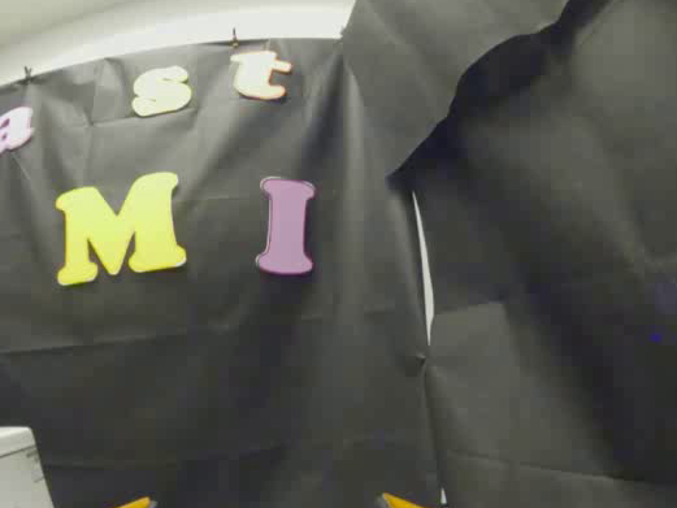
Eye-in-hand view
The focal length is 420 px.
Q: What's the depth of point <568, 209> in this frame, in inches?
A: about 25.1 inches
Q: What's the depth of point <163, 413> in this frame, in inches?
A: about 39.8 inches
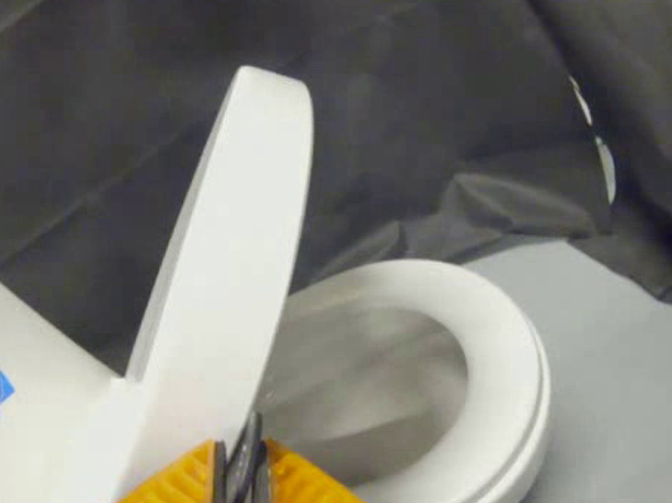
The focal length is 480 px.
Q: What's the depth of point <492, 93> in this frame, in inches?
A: about 35.3 inches
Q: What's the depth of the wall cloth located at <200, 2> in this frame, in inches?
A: about 27.9 inches
